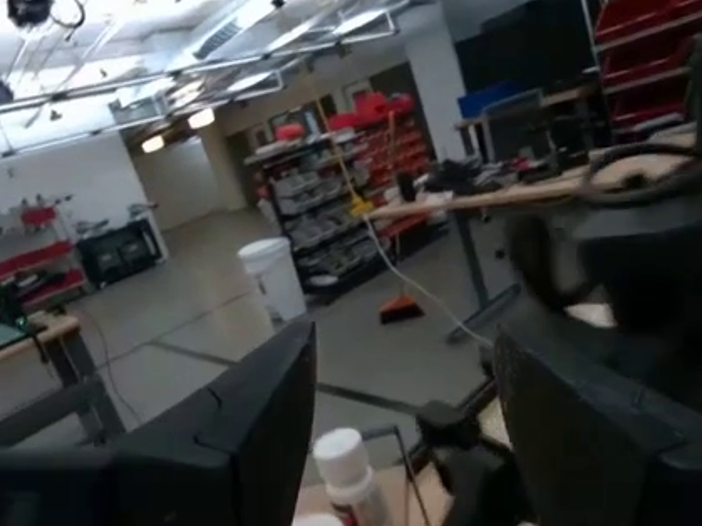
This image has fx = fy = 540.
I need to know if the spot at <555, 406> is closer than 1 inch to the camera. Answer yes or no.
no
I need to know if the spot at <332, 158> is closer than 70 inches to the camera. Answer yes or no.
no
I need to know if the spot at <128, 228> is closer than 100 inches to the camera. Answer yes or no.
no
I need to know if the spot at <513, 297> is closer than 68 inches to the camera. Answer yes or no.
no
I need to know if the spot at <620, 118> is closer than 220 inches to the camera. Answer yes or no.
yes
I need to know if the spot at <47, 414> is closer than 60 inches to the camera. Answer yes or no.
no
